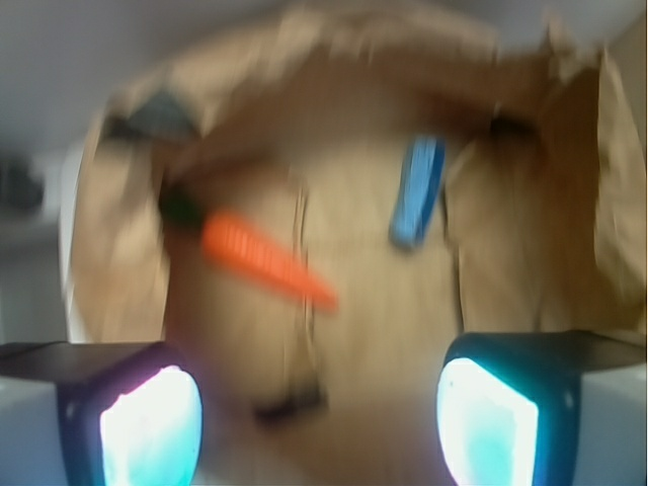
Am I right that the spot at (214, 457) is closer to the camera than the spot at (577, 59), or not?

No

Work out how far the spot at (601, 172) is from the camera's viewpoint. (Unit: inches) Roughly is fine.

5 in

Is the spot at (600, 114) more remote from the camera than the spot at (184, 340)?

No

Find the depth of the spot at (318, 265). (Unit: inches) Roughly is fine.

9 in

For this image, determine the depth of the spot at (277, 420). (Unit: inches) Roughly is fine.

8 in

Could you work out the distance between the spot at (318, 265) and the spot at (600, 114)? (Unit: inches) Roughly is fine.

7 in

